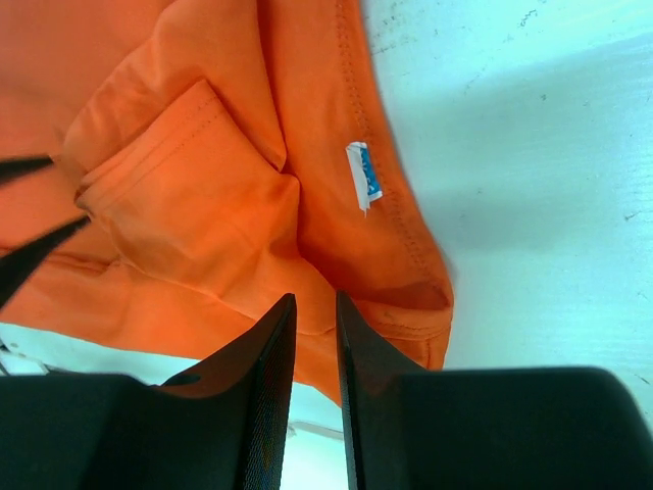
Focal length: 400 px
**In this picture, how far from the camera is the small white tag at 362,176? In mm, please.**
about 158 millimetres

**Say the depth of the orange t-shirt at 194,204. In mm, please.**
about 203 millimetres

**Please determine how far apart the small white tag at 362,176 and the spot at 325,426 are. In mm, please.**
about 191 millimetres

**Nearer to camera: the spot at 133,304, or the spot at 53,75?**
the spot at 53,75

